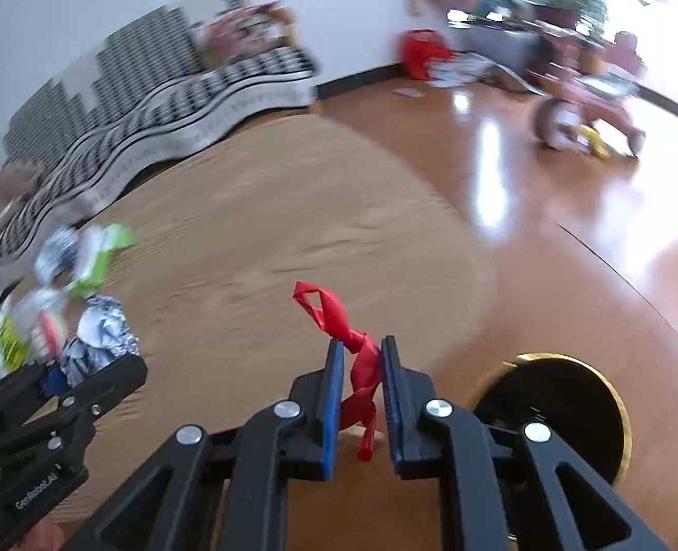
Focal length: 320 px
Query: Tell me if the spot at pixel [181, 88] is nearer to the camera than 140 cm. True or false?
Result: True.
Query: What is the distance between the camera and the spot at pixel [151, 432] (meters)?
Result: 0.198 m.
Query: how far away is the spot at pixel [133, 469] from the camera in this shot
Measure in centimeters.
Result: 17.7 cm.
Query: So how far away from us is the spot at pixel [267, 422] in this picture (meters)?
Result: 0.071 m.
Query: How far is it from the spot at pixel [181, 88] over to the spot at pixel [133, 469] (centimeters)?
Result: 116.9 cm.
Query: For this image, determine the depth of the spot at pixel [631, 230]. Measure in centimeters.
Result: 69.6 cm.
